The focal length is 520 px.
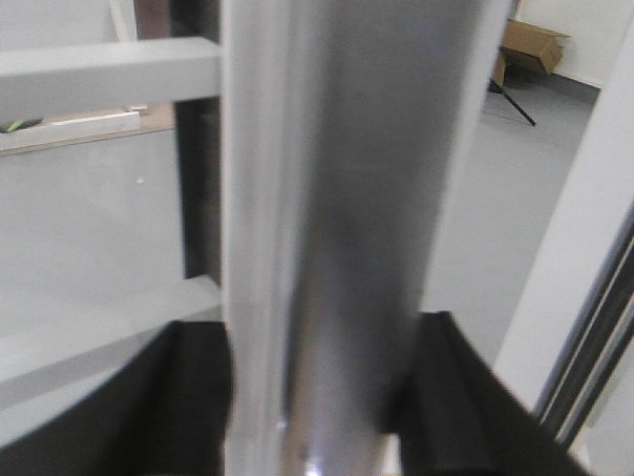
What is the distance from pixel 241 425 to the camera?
0.126 m

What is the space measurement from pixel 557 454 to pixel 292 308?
4.7 centimetres

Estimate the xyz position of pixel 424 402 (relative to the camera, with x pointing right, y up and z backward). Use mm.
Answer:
(18, -27, -88)

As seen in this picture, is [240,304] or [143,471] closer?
[143,471]

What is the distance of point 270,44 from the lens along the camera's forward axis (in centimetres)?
7.8

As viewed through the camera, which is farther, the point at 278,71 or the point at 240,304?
the point at 240,304

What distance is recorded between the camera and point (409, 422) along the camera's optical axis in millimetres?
95

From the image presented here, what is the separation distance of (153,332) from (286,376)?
15.0 centimetres

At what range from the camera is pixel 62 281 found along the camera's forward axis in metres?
1.481

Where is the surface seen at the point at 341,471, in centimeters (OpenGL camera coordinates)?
(0.5, -4.8, -11.1)

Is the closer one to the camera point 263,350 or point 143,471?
point 143,471

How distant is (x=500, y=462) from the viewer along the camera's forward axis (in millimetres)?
73

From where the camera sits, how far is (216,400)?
9.2cm

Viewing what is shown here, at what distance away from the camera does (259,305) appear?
0.099 metres

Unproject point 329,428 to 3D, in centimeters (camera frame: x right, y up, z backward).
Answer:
(0.2, -3.8, -10.6)

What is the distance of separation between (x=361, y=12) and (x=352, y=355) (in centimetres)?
6.0

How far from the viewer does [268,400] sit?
111 millimetres

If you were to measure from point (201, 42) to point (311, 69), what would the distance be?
0.146 m

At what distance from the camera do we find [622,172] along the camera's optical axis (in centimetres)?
30.9

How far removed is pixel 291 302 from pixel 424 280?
0.026 meters

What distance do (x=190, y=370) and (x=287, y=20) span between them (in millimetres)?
62
